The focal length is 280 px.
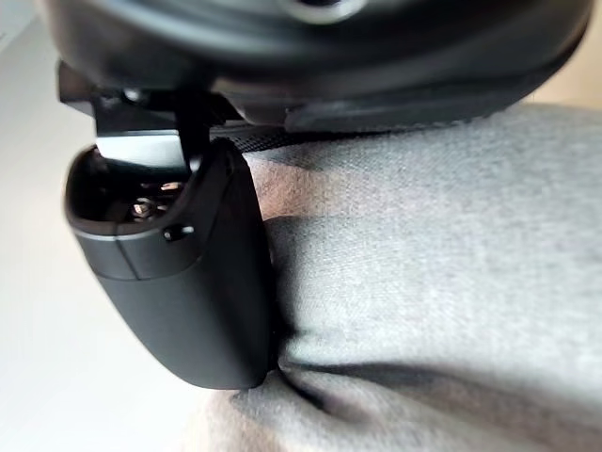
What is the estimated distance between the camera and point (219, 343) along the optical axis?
66 mm

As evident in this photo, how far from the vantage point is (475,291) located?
0.06 m

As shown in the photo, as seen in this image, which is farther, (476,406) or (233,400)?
(233,400)

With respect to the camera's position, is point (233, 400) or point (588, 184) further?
point (233, 400)

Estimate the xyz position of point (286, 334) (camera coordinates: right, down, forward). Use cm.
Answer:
(-0.6, 3.1, 8.1)

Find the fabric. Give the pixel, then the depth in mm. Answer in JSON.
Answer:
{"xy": [443, 264], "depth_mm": 68}

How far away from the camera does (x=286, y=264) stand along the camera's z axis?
0.253ft

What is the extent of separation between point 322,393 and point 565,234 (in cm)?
7.4

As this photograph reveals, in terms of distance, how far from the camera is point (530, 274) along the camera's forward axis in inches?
2.36

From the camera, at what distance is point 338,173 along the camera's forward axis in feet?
0.24

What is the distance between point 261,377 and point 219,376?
0.01 m

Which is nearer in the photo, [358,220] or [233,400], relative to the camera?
[358,220]

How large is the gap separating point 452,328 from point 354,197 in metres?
0.04

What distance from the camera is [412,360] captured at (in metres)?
0.07

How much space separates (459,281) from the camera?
6.4 centimetres

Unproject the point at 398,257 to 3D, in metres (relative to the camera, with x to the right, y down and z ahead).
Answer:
(0.023, 0.008, 0.074)

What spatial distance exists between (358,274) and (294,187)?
29 millimetres

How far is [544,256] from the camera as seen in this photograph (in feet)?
0.23
